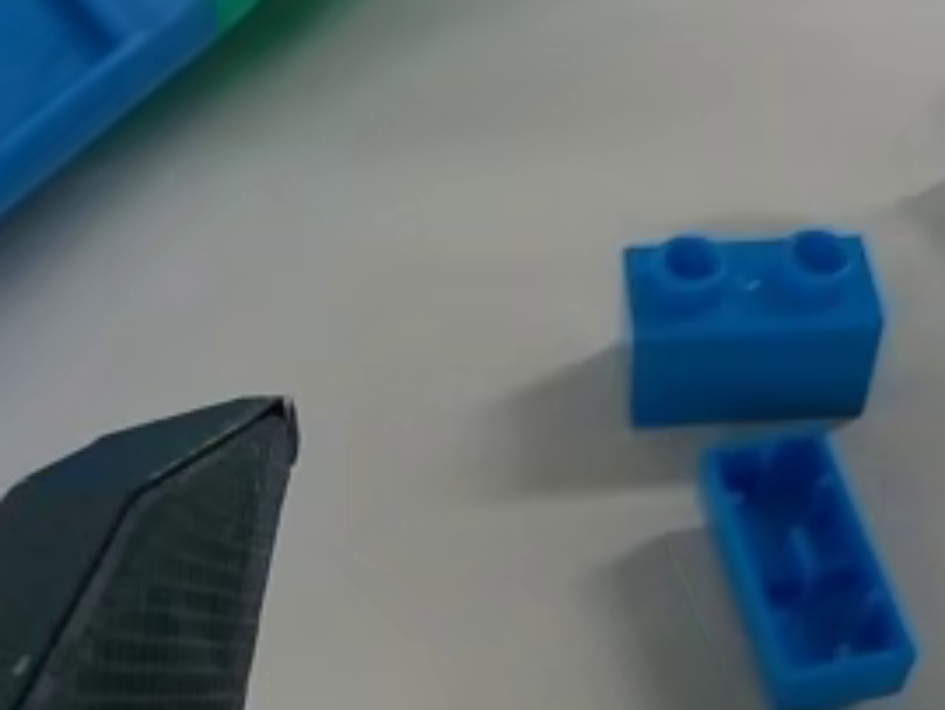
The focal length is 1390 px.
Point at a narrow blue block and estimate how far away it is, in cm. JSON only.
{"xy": [831, 645], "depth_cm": 15.9}
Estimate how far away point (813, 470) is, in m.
0.17
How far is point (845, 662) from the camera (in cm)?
15.3
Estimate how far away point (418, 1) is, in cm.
24.8
